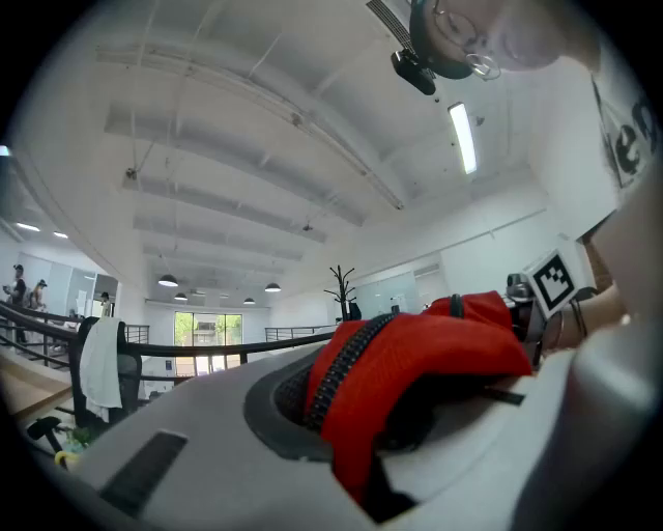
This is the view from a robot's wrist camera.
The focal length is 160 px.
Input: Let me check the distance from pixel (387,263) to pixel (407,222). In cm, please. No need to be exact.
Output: Roughly 108 centimeters.
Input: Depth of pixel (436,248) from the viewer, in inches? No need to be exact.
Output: It's 113 inches away.
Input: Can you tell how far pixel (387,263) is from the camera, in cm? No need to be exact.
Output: Its depth is about 362 centimeters.
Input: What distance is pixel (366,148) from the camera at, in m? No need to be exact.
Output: Maybe 2.04 meters.
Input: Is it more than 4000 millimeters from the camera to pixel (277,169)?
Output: No
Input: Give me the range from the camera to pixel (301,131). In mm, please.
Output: Estimated at 1620 millimeters.
